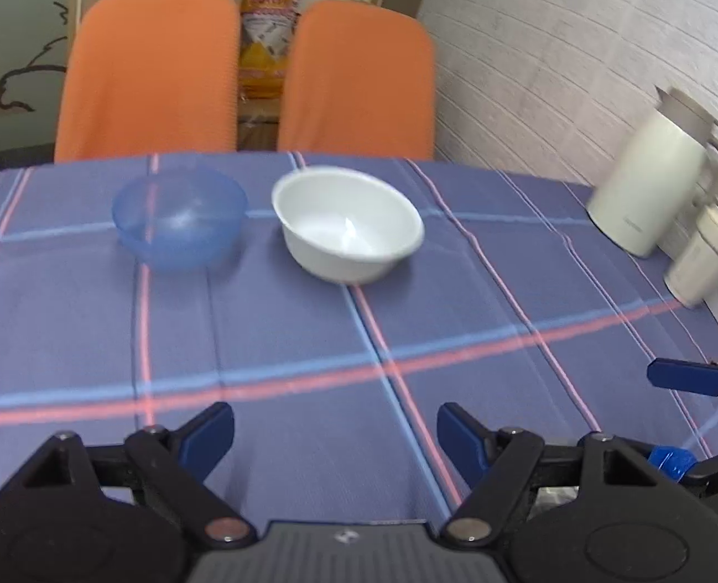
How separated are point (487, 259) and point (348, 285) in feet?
0.517

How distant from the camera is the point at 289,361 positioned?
10.00 inches

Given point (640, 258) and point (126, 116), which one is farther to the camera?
point (126, 116)

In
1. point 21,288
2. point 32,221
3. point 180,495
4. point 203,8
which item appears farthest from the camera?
point 203,8

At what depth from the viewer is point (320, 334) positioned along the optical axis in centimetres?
27.6

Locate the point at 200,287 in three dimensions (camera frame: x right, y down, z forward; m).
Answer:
(-0.111, -0.004, 0.276)

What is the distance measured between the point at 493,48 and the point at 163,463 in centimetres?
110.4

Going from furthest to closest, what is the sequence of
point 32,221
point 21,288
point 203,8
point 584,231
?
point 203,8 > point 584,231 > point 32,221 > point 21,288

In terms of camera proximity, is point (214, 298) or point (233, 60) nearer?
point (214, 298)

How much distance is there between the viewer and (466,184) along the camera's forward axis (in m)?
0.500

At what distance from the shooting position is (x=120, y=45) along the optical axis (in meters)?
0.579

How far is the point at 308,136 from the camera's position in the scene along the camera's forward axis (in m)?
0.835

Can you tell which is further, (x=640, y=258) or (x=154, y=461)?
(x=640, y=258)

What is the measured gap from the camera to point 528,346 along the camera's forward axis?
1.053 ft

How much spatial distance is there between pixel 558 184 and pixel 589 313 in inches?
12.81

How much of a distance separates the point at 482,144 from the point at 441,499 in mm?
950

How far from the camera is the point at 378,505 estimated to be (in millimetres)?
201

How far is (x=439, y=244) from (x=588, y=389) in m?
0.193

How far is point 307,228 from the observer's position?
1.113 feet

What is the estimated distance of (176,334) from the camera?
24.4 cm

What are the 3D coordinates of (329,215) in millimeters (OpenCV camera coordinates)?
(-25, -65, 350)

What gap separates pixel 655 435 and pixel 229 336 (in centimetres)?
36.8

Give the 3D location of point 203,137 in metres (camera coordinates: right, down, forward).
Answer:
(-0.296, -0.299, 0.714)
